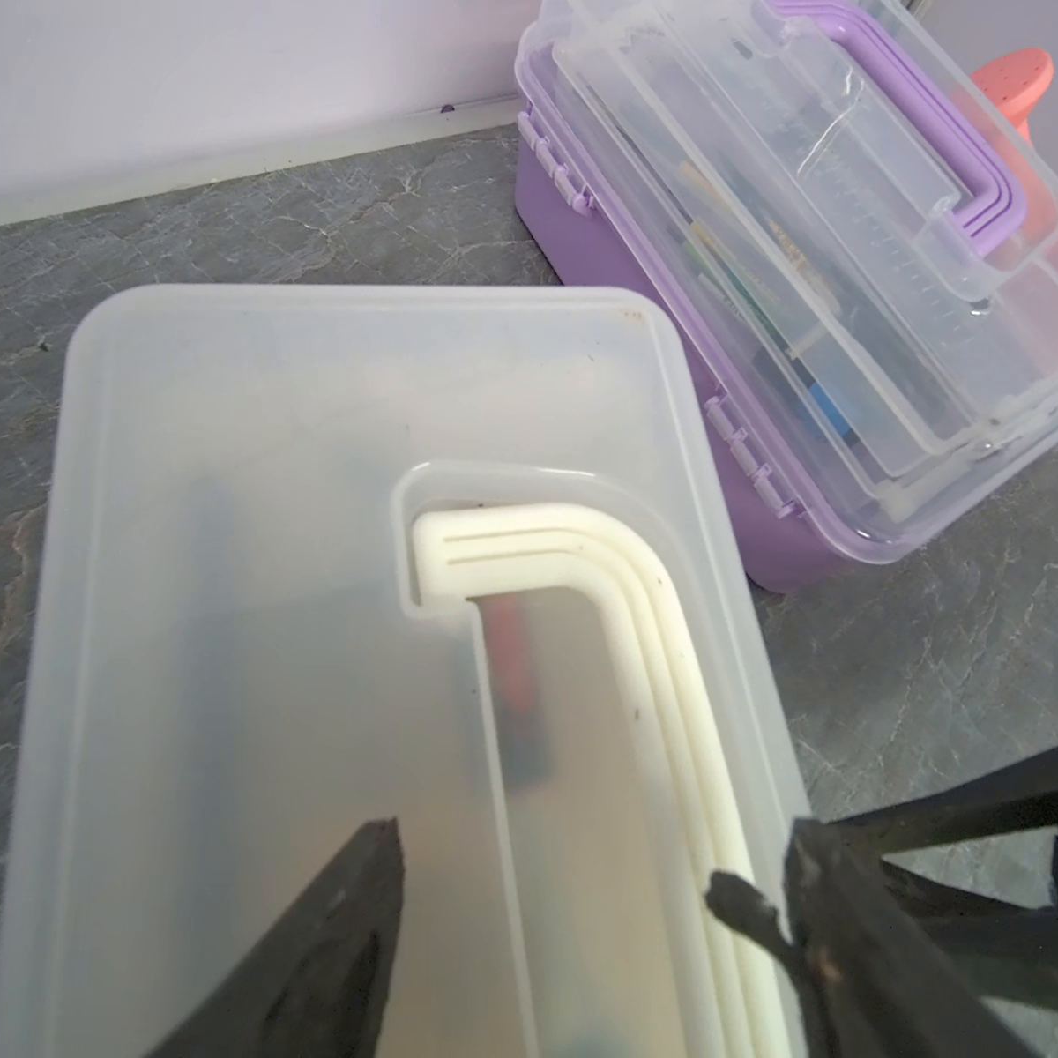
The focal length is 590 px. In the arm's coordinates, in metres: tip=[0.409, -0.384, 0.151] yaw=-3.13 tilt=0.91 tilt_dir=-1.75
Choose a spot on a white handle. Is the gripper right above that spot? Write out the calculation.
White handle: pixel (531, 549)
Where the gripper would land: (488, 827)
Offset right in the picture ~ -0.007 m, after correcting for the viewing angle (in raw pixels, the point is right of the landing spot)
Offset up in the picture ~ 0.054 m
Picture right, in the arm's axes = (cos(yaw), sin(yaw)) = (cos(-3.13), sin(-3.13)) = (-1.000, -0.012)
Picture up, in the arm's axes = (-sin(yaw), cos(yaw)) = (0.012, -1.000)
Move = offset right * picture right + offset up * picture up = -0.007 * (-1.000, -0.012) + 0.054 * (0.012, -1.000) = (0.008, -0.054) m
New position = tip + move = (0.409, -0.384) + (0.008, -0.054) = (0.417, -0.438) m
Distance to move = sqrt(0.008**2 + (-0.054)**2) = 0.055 m
Lined up (within 0.02 m)? 0.055 >= 0.02, so no
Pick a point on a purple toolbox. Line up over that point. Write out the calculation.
Purple toolbox: pixel (824, 274)
Where the gripper would land: (488, 827)
Offset right in the picture ~ 0.093 m
Offset up in the picture ~ 0.163 m
Picture right, in the arm's axes = (cos(yaw), sin(yaw)) = (cos(-3.13), sin(-3.13)) = (-1.000, -0.012)
Picture up, in the arm's axes = (-sin(yaw), cos(yaw)) = (0.012, -1.000)
Move = offset right * picture right + offset up * picture up = 0.093 * (-1.000, -0.012) + 0.163 * (0.012, -1.000) = (-0.091, -0.164) m
New position = tip + move = (0.409, -0.384) + (-0.091, -0.164) = (0.318, -0.548) m
Distance to move = sqrt((-0.091)**2 + (-0.164)**2) = 0.188 m
Lined up already (within 0.02 m)? 0.188 >= 0.02, so no
